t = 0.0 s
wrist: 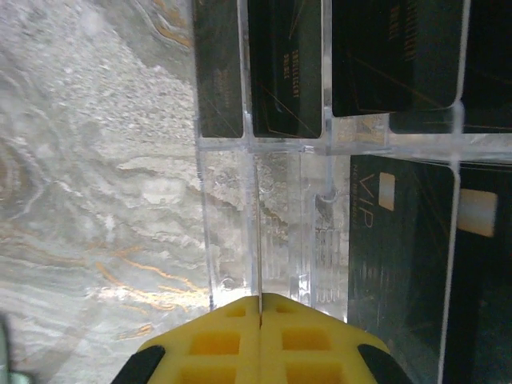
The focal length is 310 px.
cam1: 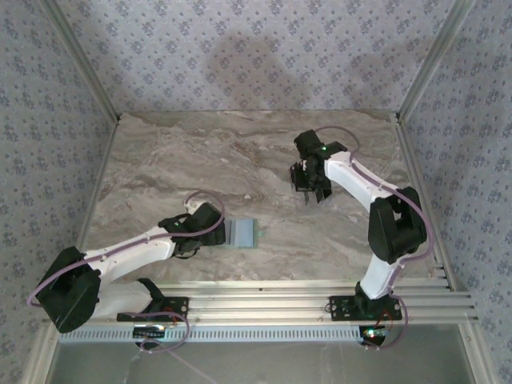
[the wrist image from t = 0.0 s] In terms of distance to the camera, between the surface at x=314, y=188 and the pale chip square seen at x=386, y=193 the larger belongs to the surface at x=314, y=188.
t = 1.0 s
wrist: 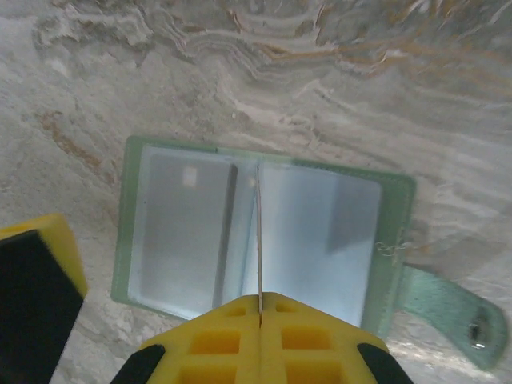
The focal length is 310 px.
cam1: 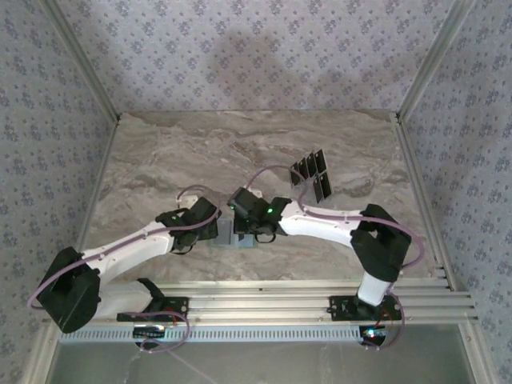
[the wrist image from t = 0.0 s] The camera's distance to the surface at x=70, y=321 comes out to 8 inches.
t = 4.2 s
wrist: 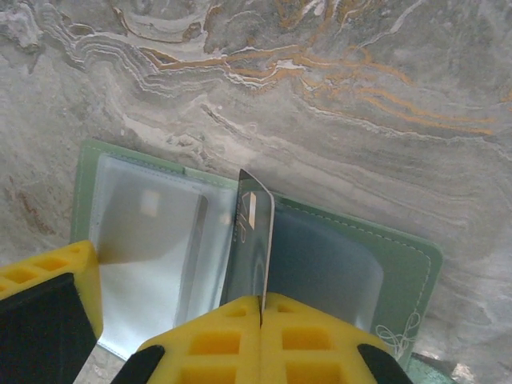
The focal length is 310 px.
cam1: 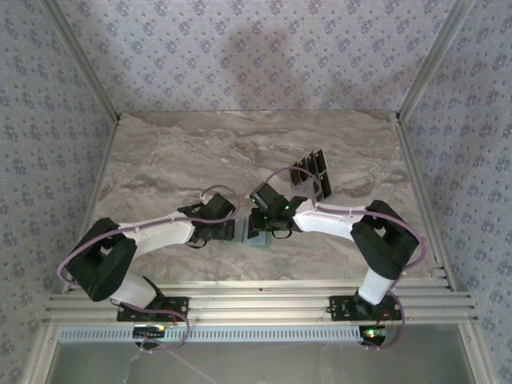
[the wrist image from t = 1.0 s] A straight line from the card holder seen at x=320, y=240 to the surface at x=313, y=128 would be 2 inches long.
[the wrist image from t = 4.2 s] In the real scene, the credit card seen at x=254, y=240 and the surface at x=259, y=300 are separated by 1 inch, point to point.
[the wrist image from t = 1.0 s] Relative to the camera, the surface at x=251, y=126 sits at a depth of 7 inches.
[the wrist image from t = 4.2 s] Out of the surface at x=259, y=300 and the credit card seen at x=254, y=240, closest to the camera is the surface at x=259, y=300.
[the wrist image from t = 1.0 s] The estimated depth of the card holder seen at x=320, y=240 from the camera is 6 inches.
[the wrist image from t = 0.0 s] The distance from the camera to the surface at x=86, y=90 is 6 inches.
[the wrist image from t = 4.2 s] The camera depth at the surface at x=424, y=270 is 4 inches.
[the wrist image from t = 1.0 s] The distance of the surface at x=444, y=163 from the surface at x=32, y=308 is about 7 inches.
